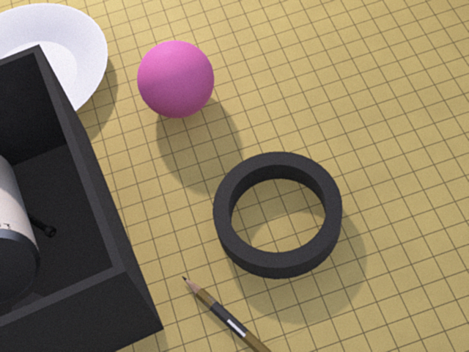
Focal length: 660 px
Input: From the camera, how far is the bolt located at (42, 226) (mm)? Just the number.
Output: 544
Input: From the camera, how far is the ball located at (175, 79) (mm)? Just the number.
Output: 542
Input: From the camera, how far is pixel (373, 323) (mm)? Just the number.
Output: 488
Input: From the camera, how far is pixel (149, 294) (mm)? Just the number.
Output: 508
